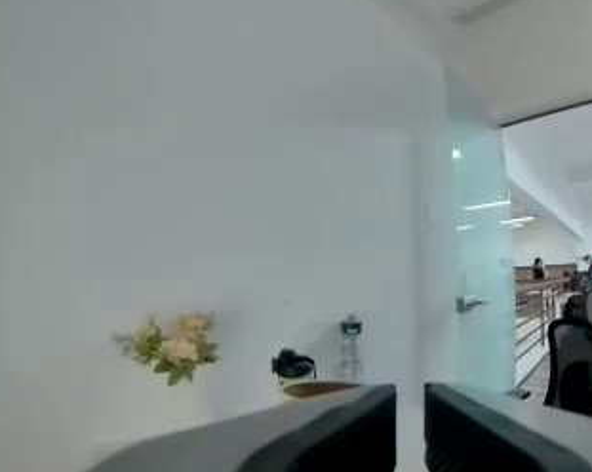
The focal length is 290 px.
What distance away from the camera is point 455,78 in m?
1.486

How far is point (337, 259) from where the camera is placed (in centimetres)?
97.3

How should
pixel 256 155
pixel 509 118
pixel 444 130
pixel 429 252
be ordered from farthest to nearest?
1. pixel 509 118
2. pixel 444 130
3. pixel 429 252
4. pixel 256 155

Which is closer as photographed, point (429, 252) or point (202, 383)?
point (202, 383)

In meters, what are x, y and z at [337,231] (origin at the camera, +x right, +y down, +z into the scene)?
(0.141, -0.017, 0.988)

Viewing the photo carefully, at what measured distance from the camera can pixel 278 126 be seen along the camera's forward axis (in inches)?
36.44

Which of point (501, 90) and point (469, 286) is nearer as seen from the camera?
point (469, 286)

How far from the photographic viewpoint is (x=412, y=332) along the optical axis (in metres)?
1.101

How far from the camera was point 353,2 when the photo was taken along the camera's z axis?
1165 millimetres

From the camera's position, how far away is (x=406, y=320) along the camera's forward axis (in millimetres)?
1098

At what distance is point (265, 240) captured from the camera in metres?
0.864

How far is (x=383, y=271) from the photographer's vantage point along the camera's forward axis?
1.070 m

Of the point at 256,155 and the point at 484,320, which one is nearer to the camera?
the point at 256,155

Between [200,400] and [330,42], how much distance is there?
4.269 ft

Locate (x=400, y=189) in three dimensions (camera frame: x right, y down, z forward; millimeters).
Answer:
(440, -208, 1174)

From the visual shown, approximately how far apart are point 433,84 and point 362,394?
1.775 m

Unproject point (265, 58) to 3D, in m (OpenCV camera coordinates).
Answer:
(-0.133, -0.590, 0.924)

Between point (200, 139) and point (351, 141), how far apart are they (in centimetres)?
54.0

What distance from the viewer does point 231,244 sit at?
0.816 m

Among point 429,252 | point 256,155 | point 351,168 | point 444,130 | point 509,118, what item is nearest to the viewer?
point 256,155

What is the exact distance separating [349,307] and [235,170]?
1.874ft

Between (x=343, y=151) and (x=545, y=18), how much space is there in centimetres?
201.0

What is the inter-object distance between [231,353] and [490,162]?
183.0 centimetres
